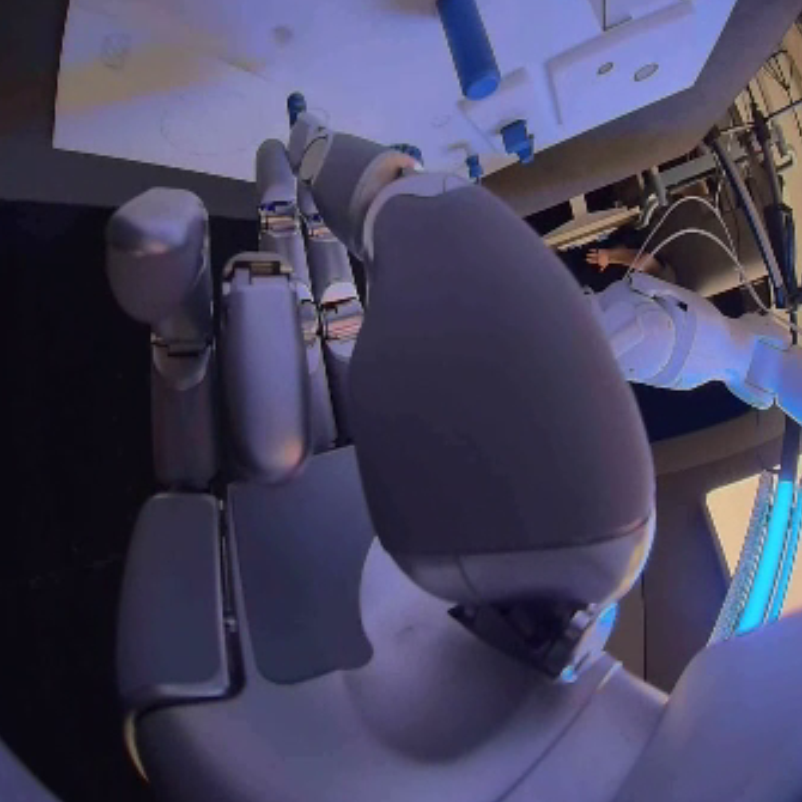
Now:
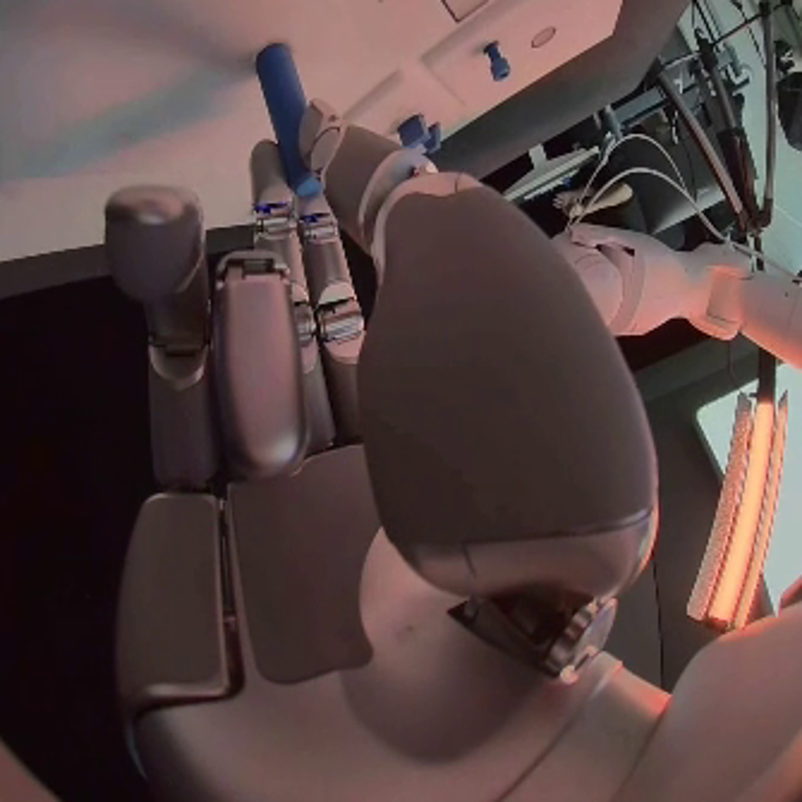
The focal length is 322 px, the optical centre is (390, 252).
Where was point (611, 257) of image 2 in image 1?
[666, 309]
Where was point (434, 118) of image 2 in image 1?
[533, 128]
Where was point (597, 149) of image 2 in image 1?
[638, 210]
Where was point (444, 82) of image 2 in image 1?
[554, 93]
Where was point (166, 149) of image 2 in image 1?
[297, 72]
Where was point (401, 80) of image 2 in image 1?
[522, 79]
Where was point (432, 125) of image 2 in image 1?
[530, 135]
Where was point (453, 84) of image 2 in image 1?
[560, 98]
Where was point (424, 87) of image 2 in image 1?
[537, 93]
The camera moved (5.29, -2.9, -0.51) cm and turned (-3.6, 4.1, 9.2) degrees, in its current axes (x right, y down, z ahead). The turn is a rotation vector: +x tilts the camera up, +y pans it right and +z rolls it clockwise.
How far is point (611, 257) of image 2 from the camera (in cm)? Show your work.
Match in image 1: (666, 309)
Lens distortion: too large to triangulate
Depth ≈ 31.9 cm
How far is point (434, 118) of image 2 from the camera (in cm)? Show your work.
Match in image 1: (533, 128)
Lens distortion: too large to triangulate
Depth ≈ 27.0 cm
